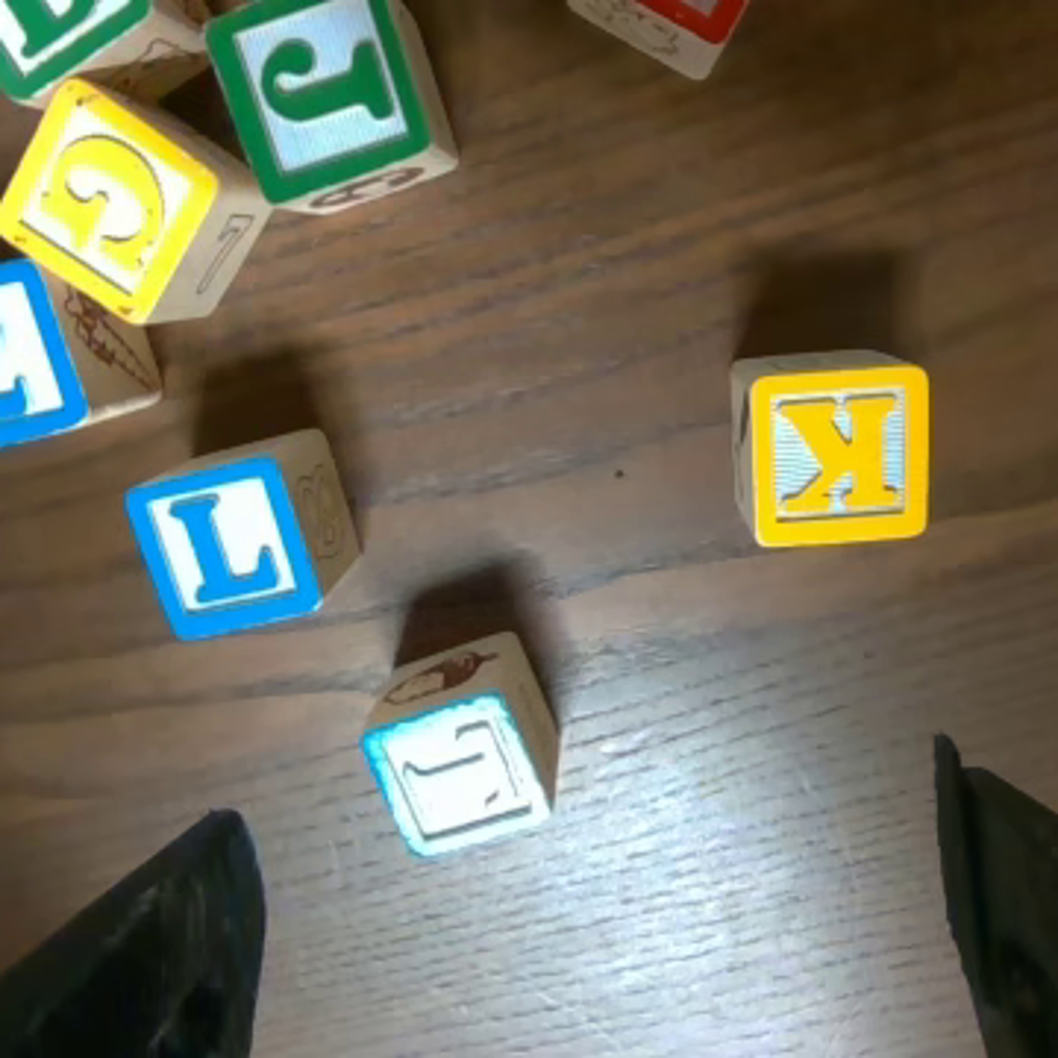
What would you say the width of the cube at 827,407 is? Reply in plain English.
Maybe 32 mm.

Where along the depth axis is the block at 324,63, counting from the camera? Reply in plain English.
Somewhere near 151 mm.

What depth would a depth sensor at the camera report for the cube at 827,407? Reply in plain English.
It's about 162 mm away.

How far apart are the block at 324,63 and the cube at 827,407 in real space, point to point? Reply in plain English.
99 mm

